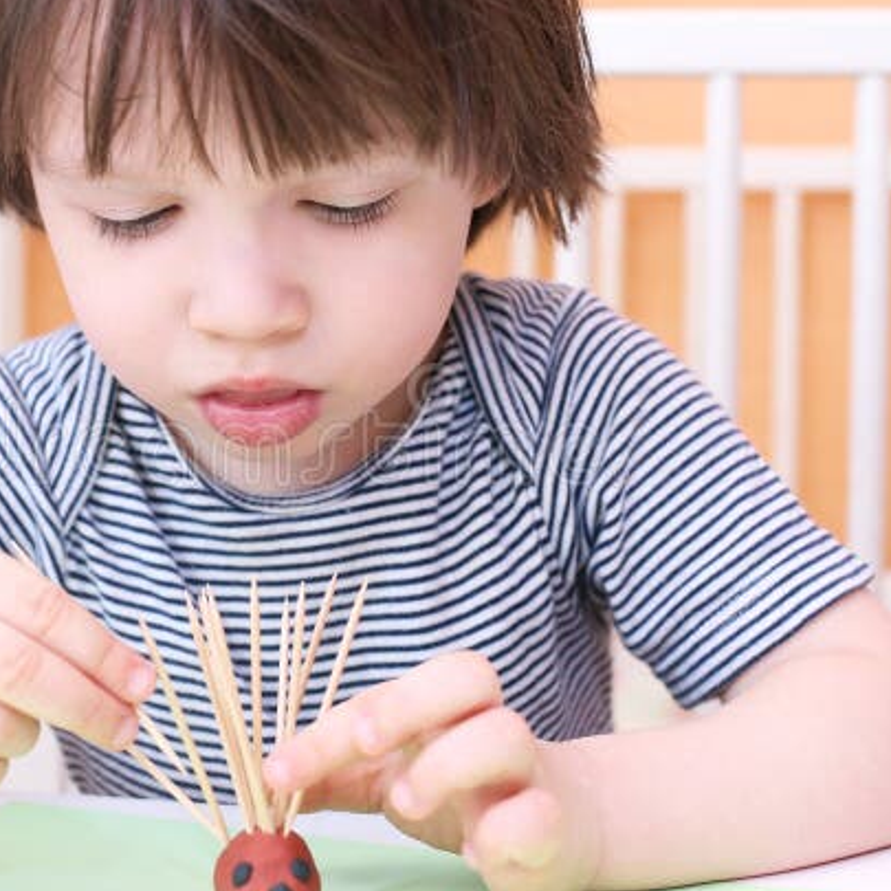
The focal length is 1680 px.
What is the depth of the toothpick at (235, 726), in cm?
43.1
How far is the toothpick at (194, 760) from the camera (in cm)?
43.8
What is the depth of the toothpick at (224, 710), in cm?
43.5
